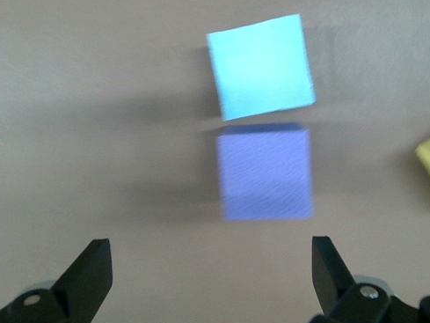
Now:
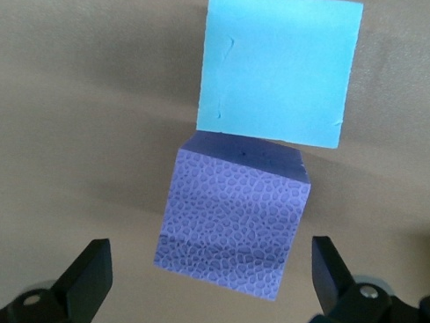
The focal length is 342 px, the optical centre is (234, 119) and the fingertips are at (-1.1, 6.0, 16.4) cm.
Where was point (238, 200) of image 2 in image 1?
[265, 156]
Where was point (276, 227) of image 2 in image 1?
[294, 166]
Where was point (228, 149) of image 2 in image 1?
[249, 129]
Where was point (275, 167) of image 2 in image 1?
[281, 129]
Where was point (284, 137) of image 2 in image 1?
[280, 107]
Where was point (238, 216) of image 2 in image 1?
[268, 167]
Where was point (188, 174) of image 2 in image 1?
[229, 150]
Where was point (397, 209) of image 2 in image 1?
[380, 140]
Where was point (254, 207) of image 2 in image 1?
[276, 158]
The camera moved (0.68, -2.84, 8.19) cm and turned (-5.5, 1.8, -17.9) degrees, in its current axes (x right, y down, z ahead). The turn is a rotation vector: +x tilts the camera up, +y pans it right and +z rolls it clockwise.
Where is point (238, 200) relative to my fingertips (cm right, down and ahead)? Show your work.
In image 1: (265, 156)
Lens distortion: small
With the camera's turn undone = (265, 156) rotated by (5.5, -1.8, 17.9) degrees = (246, 130)
Parallax in y = 130 - 200 = -70 px
Pixels from centre = 130 - 119 = 11 px
Depth = (focal length × move down - pixels from centre × move ahead) / parallax = (342 × (-2.84) - 11 × 8.19) / (-70) = (-971.28 - 90.09) / (-70) = -1061.37 / (-70) = 15.2 cm
Right of the camera = (x - centre x) × depth / focal length = (238 - 234) × 15.2 / 342 = 0.2 cm
Down from the camera = (y - centre y) × depth / focal length = (200 - 119) × 15.2 / 342 = 3.6 cm
Offset = (right, down, depth) - fingertips = (0.2, 3.6, 15.2) - (-1.1, 6.0, 16.4) = (1.3, -2.4, -1.2) cm
Would the fingertips close on that exact spot? no
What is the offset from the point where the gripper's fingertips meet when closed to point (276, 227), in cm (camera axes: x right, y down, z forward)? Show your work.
In image 1: (294, 166)
Lens distortion: small
With the camera's turn undone = (294, 166) rotated by (5.5, -1.8, 17.9) degrees = (271, 147)
Parallax in y = 147 - 227 = -80 px
Pixels from centre = 147 - 119 = 28 px
Depth = (focal length × move down - pixels from centre × move ahead) / parallax = (342 × (-2.84) - 28 × 8.19) / (-80) = (-971.28 - 229.32) / (-80) = -1200.6 / (-80) = 15.0 cm
Right of the camera = (x - centre x) × depth / focal length = (276 - 234) × 15.0 / 342 = 1.8 cm
Down from the camera = (y - centre y) × depth / focal length = (227 - 119) × 15.0 / 342 = 4.7 cm
Offset = (right, down, depth) - fingertips = (1.8, 4.7, 15.0) - (-1.1, 6.0, 16.4) = (2.9, -1.3, -1.4) cm
Would the fingertips close on that exact spot? maybe
